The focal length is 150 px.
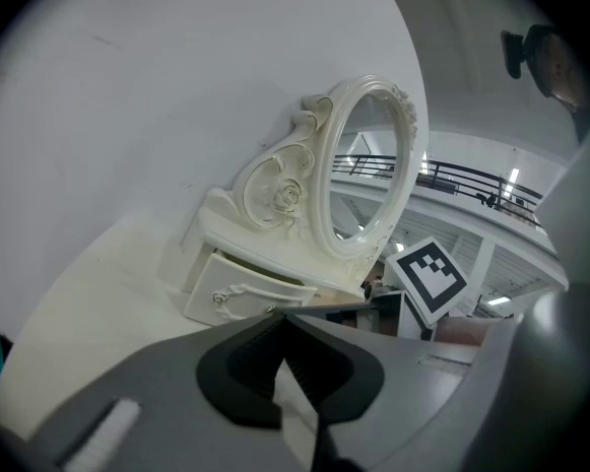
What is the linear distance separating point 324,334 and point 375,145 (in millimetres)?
4490

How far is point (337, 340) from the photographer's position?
0.226ft

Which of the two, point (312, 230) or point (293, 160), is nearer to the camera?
point (293, 160)

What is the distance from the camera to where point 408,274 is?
110 mm

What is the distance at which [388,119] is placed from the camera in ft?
1.69

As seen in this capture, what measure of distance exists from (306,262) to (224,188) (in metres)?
0.28

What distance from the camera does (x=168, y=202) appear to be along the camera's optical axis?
0.21m

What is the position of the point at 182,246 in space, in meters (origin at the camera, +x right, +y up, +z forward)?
(-0.204, -0.017, 0.236)

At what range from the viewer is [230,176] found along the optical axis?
0.26 metres

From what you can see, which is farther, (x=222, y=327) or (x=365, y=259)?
(x=365, y=259)

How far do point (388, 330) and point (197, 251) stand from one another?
196 mm

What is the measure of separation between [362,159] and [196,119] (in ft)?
14.37

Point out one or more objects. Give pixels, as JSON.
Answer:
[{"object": "drawer", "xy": [247, 293]}]

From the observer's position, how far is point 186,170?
21.2 centimetres

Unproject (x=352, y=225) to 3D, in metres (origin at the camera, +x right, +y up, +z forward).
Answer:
(1.825, 0.326, 4.701)

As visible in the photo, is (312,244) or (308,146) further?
(312,244)

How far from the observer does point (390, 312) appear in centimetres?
10.7

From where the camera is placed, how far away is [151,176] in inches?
7.10
